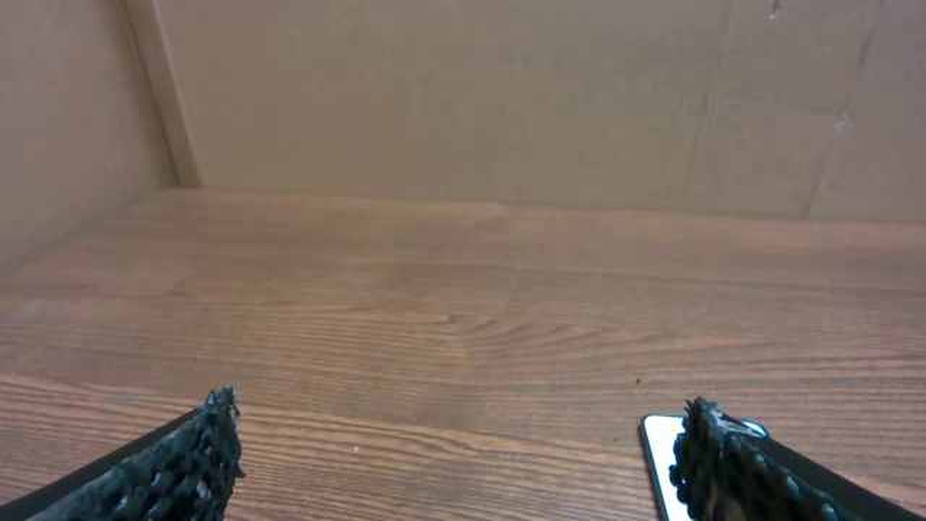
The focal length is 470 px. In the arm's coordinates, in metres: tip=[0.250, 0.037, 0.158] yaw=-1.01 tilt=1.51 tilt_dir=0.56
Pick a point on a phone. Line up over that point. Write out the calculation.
Phone: at (660, 426)
Spot straight below the gripper: below the picture
Gap right in the picture ≈ 0.127 m
Gap up in the picture ≈ 0.141 m
Picture right, in the arm's axes = (cos(yaw), sin(yaw)) = (cos(-1.01), sin(-1.01)) = (0.532, -0.847)
Picture up, in the arm's axes = (-sin(yaw), cos(yaw)) = (0.847, 0.532)
Move = gap right * picture right + gap up * picture up = 0.127 * (0.532, -0.847) + 0.141 * (0.847, 0.532) = (0.187, -0.033) m
Target = tip + move = (0.250, 0.037) + (0.187, -0.033) = (0.437, 0.004) m
Distance to move = sqrt(0.187^2 + (-0.033)^2) = 0.190 m
Already lined up (within 0.02 m)? 0.190 >= 0.02, so no
